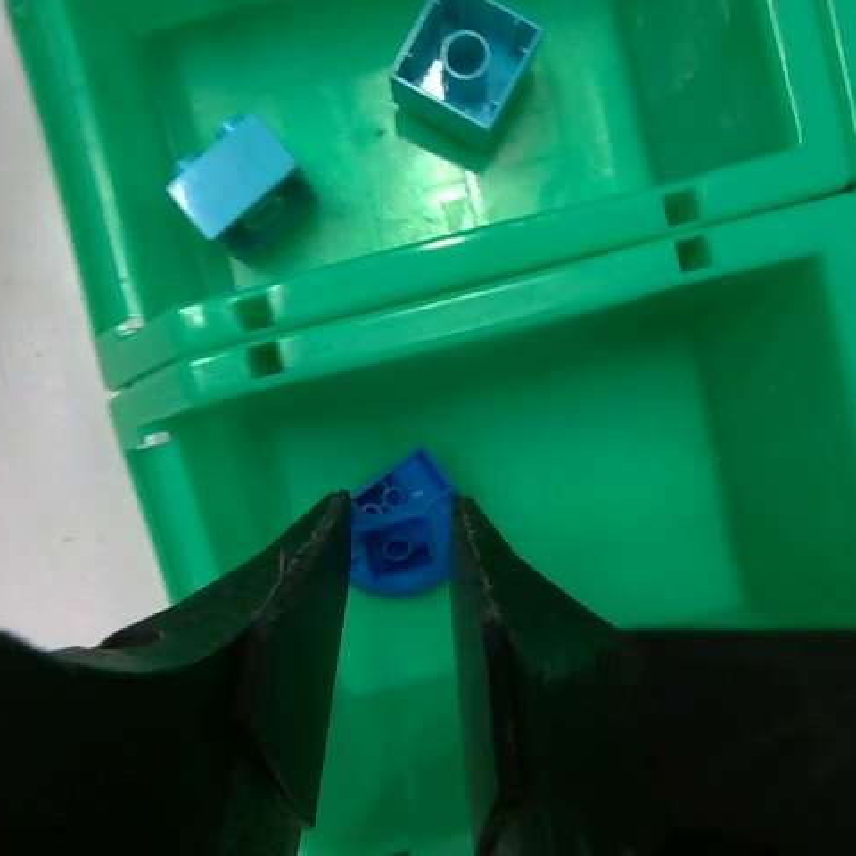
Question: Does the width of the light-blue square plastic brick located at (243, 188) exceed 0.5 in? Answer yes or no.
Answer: Yes.

